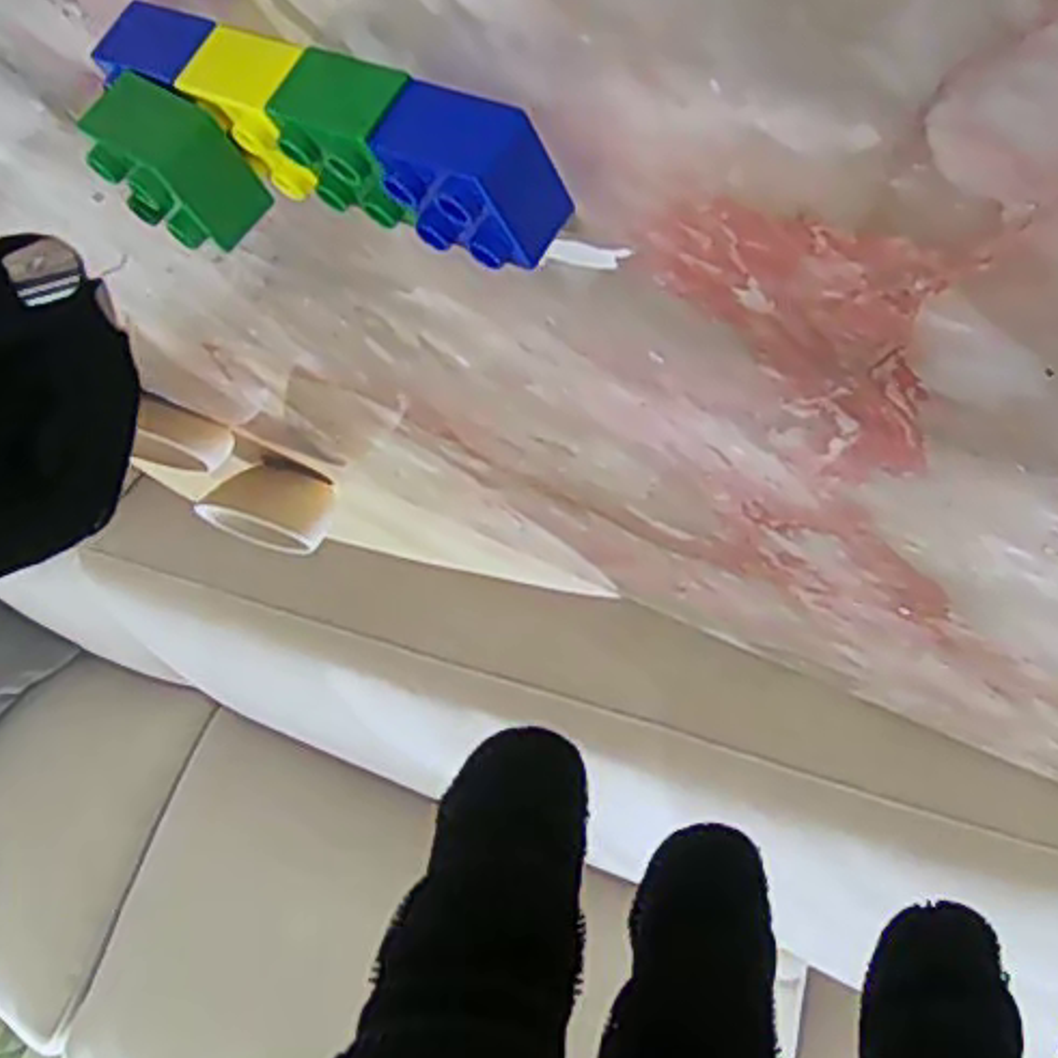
Of the blue brick seen at <455, 143> and the green brick seen at <166, 154>, nearest the camera position is the blue brick.
